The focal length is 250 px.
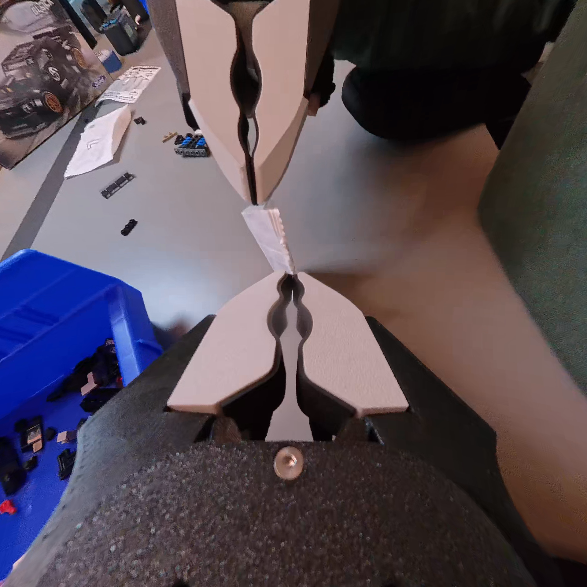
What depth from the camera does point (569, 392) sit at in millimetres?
144

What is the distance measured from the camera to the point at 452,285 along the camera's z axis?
0.185m

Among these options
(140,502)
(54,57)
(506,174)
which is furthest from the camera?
(54,57)

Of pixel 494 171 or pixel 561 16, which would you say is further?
pixel 561 16

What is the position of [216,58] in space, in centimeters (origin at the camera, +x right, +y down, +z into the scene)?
(-3.7, -11.4, 11.9)

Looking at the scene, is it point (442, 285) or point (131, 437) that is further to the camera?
point (442, 285)

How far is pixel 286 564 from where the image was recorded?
37 mm

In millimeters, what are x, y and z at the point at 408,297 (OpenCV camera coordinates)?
(89, 3, 189)

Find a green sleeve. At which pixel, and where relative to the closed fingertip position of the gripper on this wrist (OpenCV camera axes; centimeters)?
[540,159], offset (14.9, -7.1, 0.5)

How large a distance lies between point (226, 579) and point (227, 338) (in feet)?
0.182

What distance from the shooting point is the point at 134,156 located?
370 millimetres

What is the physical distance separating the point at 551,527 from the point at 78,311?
1.074 feet

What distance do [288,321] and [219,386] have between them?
13.7 cm

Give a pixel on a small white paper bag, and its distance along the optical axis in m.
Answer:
[270, 239], 0.138 m

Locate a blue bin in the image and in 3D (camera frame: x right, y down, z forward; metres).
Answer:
[63,301], at (-0.174, 0.006, 0.187)

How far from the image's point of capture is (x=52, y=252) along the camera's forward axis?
319 mm

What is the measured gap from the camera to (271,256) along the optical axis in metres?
0.147

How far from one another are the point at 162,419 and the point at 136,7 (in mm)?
1070

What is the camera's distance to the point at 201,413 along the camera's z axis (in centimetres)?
6.2

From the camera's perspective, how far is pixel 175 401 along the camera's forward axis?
6.4 centimetres
